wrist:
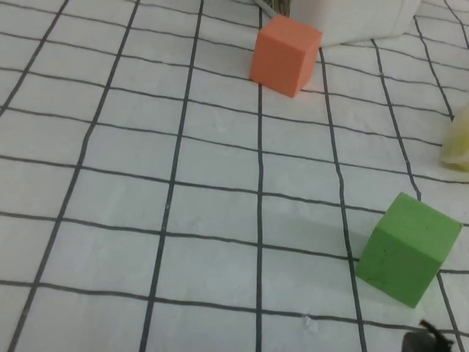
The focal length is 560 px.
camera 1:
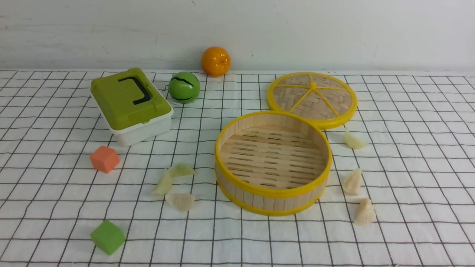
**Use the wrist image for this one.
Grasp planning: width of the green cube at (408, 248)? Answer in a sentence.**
Edge to edge, the green cube at (408, 248) spans 3.5cm.

